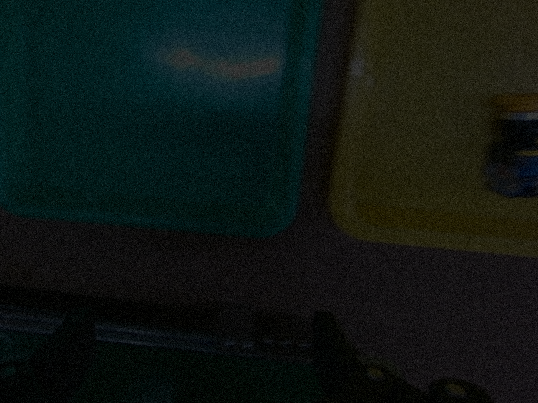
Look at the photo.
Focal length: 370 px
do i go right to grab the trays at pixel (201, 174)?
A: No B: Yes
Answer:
A
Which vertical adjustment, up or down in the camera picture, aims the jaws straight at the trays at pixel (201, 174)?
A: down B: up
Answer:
B
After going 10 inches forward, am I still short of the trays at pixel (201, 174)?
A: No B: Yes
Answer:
A
